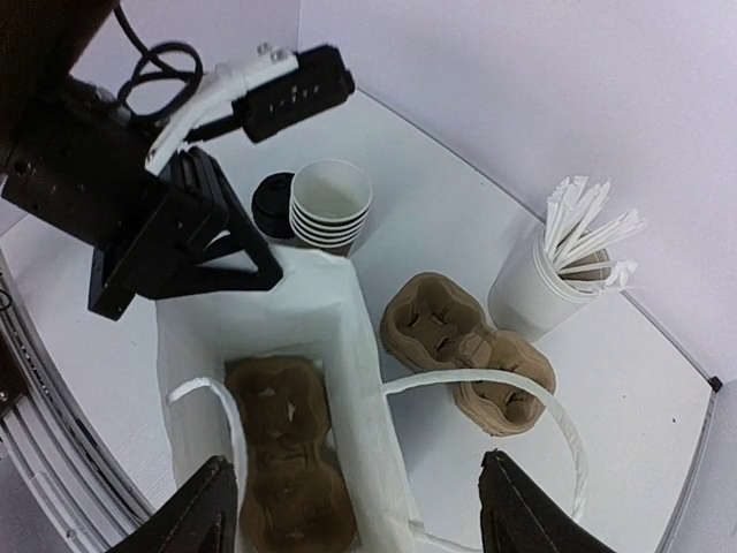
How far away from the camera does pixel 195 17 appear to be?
1.733 feet

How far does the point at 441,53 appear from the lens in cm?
57.8

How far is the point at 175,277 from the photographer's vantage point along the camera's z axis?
7.05 inches

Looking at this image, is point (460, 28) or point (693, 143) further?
point (460, 28)

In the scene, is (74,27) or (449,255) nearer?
(74,27)

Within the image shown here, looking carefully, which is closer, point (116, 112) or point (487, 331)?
point (116, 112)

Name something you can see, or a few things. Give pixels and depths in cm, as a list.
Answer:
- brown pulp cup carrier [289, 455]: 34.2 cm

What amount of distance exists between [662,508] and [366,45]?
0.951 m

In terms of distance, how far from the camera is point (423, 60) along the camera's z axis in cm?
61.1

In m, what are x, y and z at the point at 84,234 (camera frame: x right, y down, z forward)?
(-0.116, -0.018, 0.138)

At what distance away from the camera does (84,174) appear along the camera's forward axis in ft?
0.404

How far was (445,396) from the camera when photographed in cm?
47.0

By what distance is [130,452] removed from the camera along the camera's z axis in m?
0.380

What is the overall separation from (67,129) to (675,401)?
80.3cm

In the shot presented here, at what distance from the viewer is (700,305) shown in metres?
0.505

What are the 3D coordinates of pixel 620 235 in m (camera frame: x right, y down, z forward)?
(0.309, -0.050, 0.400)

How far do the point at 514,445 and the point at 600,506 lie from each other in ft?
0.573

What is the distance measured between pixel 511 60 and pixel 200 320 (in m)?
0.552
